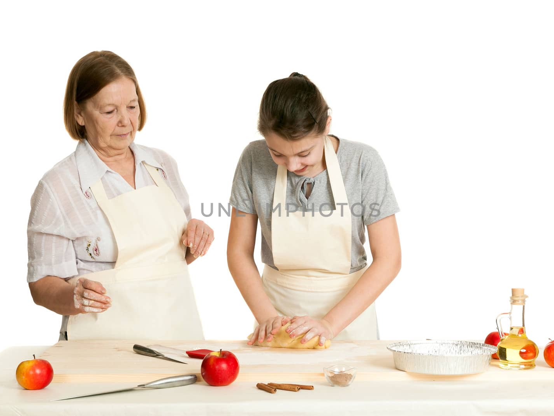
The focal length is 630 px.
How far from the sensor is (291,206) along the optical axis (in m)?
2.43

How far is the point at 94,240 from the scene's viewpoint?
2.35m

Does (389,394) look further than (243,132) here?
No

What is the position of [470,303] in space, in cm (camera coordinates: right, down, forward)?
(120, 59, 392)

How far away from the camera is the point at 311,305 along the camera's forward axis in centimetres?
246

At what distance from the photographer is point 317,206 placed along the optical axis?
242cm

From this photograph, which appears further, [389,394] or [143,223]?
[143,223]

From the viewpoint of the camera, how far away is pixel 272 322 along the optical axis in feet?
6.94

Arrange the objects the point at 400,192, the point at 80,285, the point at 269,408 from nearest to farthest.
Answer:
1. the point at 269,408
2. the point at 80,285
3. the point at 400,192

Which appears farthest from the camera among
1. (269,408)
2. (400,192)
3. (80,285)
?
(400,192)

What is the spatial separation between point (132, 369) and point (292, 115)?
3.06 feet

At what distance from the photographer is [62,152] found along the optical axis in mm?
3905

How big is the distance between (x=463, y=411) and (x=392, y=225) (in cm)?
90

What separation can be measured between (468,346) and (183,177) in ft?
7.97

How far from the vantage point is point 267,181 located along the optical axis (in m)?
2.43

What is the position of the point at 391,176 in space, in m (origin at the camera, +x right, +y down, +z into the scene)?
(0.71, -0.20, 3.96)

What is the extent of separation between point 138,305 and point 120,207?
14.8 inches

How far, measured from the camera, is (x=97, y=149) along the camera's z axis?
2.48 meters

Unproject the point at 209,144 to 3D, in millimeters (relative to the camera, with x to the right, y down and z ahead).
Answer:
(-427, -403, 4013)

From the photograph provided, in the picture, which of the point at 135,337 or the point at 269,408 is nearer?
the point at 269,408

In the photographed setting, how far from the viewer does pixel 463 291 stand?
394 cm

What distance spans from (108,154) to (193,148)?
155cm

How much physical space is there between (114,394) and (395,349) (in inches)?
30.6
